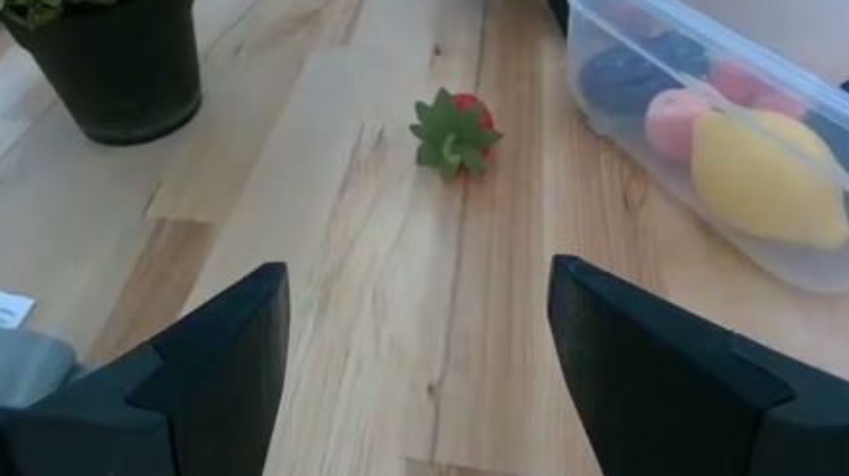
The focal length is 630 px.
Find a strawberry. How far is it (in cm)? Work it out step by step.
Location: (456, 132)
Endpoints: (419, 139), (493, 126)
Apparent span = √((493 - 419)² + (139 - 126)²) = 75 px
Physical span ≈ 3.2 cm
Depth = focal length × physical span / apparent span = 630 × 3.2 / 75 = 26.9 cm
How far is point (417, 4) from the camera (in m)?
0.402
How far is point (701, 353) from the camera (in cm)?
6.9
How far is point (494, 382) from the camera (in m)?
0.204
